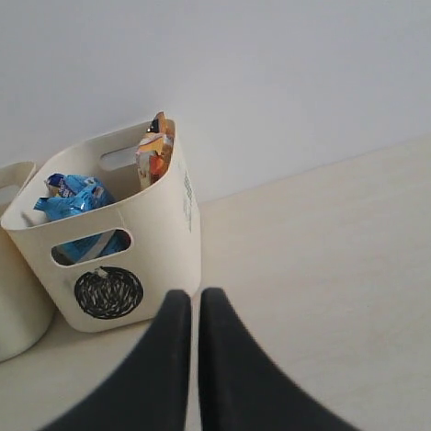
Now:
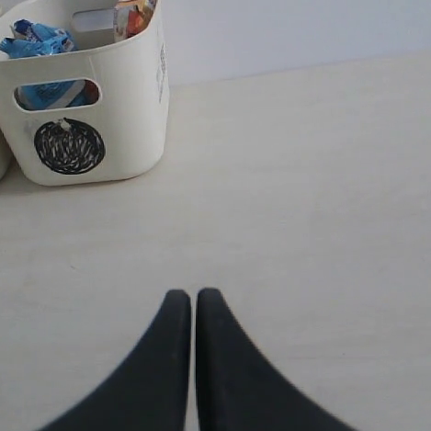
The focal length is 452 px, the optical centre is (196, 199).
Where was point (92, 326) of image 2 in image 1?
out of view
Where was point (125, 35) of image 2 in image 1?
[148, 177]
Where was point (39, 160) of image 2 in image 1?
[80, 310]
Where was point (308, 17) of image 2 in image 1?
[321, 120]
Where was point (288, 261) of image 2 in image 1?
[352, 397]
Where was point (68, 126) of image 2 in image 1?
[105, 273]
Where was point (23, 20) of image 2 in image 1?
[55, 174]
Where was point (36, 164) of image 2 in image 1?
[78, 314]
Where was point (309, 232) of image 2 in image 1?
[369, 356]
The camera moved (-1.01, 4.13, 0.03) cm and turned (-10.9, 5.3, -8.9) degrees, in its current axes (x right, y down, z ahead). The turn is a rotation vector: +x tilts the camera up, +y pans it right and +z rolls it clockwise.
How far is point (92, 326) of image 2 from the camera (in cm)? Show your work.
Same point in image 1: out of view, so can't triangulate
Estimated depth ≈ 33.2 cm
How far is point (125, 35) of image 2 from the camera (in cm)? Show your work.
Same point in image 1: (148, 177)
Lens distortion: small
Corrected for the turn = (148, 177) rotated by (10.9, -5.3, 8.9) degrees = (114, 77)
Disparity in y = 77 - 35 = 42 px
Pixels from centre = 77 - 199 = -122 px
Depth = (focal length · move down - pixels from centre · move ahead) / disparity = (452 · 4.13 - (-122) · 0.03) / 42 = (1866.76 - (-3.66)) / 42 = 1870.42 / 42 = 44.5 cm
